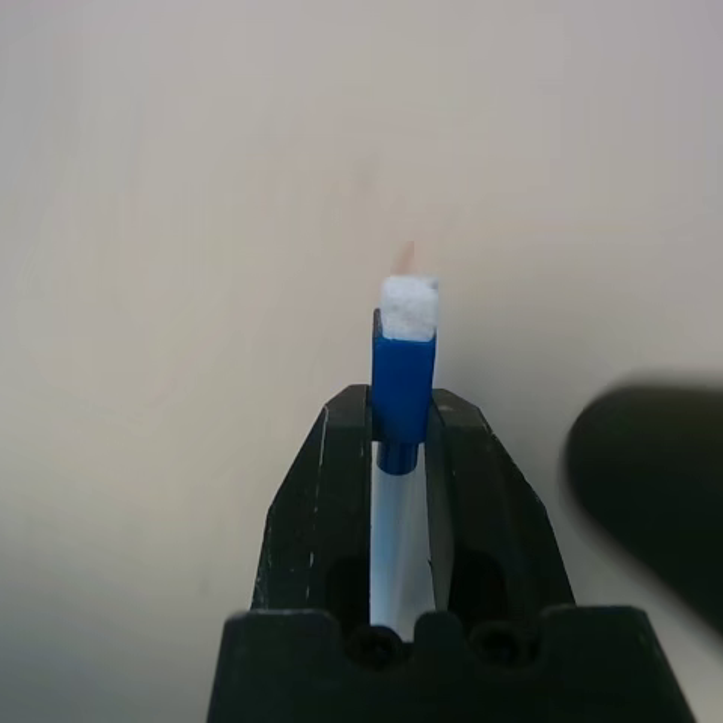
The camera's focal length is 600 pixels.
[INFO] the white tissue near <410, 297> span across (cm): 1.1
